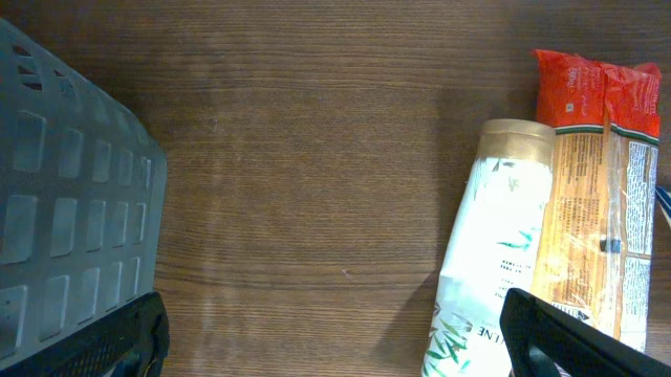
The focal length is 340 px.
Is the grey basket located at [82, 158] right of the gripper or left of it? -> Left.
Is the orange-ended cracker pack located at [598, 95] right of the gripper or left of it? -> Right.
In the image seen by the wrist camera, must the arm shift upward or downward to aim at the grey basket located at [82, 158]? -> Up.
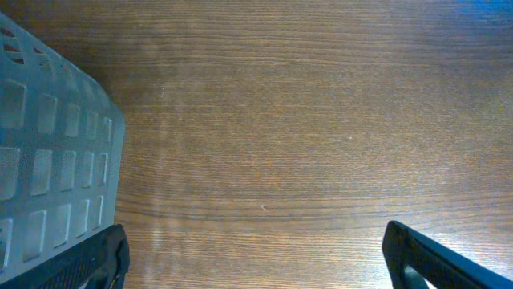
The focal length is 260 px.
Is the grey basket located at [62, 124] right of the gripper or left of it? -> Left.
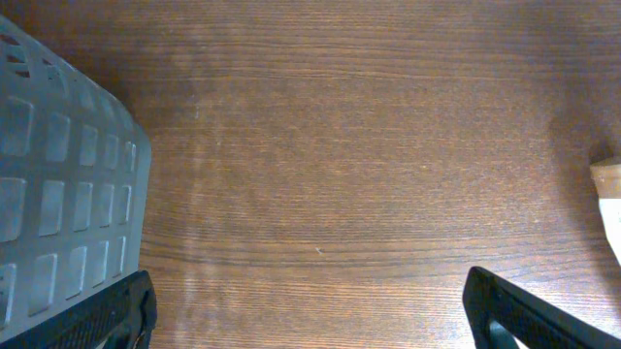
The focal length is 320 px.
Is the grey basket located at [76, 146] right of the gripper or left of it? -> Left.
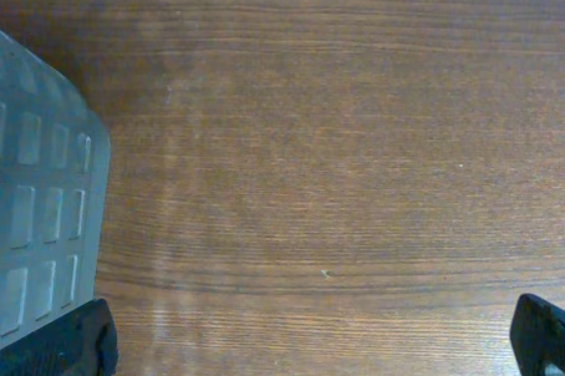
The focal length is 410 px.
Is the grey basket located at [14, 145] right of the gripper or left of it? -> Left.
